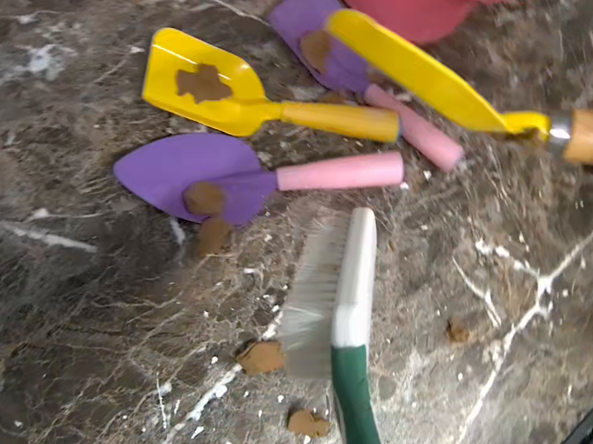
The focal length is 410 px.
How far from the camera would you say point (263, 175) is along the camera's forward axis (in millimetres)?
339

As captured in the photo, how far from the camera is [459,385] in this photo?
313 mm

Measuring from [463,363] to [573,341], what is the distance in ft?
0.407

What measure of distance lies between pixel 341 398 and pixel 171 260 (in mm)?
235

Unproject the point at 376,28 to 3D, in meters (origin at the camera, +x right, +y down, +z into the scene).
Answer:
(0.031, -0.067, 0.157)

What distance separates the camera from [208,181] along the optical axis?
0.336 meters

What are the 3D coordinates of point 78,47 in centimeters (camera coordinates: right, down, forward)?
(-15.9, -12.1, 35.9)

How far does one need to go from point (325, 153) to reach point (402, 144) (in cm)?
7.6

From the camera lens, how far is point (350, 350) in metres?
0.112

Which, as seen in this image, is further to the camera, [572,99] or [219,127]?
[572,99]

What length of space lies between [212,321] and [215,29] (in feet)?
0.773

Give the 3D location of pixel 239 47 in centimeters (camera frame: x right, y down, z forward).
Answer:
(-4.5, -14.0, 38.6)

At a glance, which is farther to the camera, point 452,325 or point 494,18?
point 494,18

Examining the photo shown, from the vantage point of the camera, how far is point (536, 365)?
328 mm

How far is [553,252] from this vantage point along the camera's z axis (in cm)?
37.1

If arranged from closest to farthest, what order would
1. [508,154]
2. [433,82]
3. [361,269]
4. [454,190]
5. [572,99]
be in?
1. [361,269]
2. [433,82]
3. [454,190]
4. [508,154]
5. [572,99]

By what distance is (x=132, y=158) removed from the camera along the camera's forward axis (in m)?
0.320

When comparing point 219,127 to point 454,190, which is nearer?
point 219,127

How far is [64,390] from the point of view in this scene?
27.7 centimetres

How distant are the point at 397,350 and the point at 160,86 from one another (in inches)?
10.34

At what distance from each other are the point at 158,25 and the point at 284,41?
0.339 feet

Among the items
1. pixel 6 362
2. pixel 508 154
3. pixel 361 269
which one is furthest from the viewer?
pixel 508 154

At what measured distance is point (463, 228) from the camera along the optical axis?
0.363 meters
